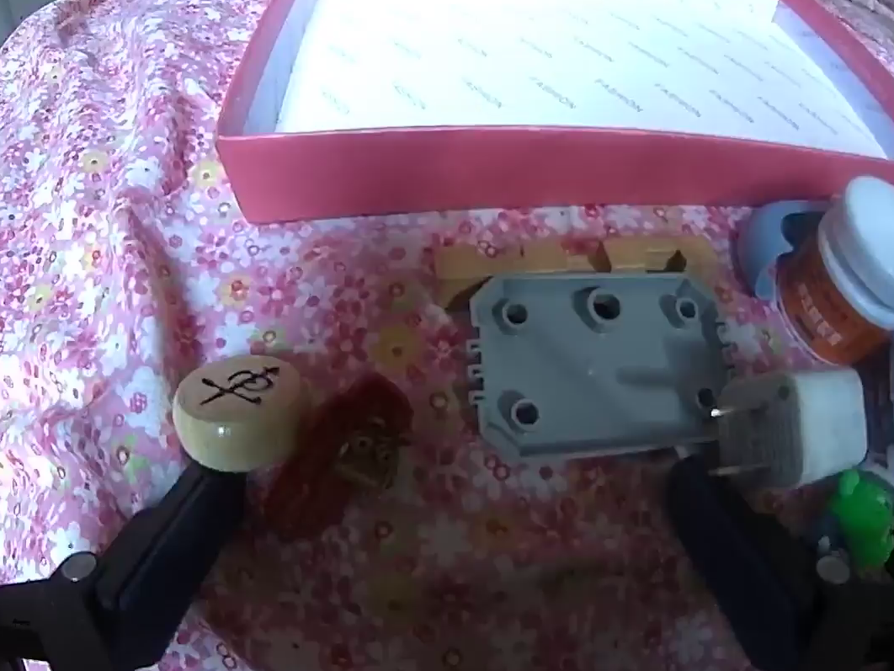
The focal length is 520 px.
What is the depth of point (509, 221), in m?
0.147
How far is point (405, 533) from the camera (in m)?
0.102
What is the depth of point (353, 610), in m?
0.093
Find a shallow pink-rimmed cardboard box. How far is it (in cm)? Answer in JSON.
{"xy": [412, 71], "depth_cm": 18.3}
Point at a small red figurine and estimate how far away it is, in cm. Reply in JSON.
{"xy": [350, 443], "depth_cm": 10.2}
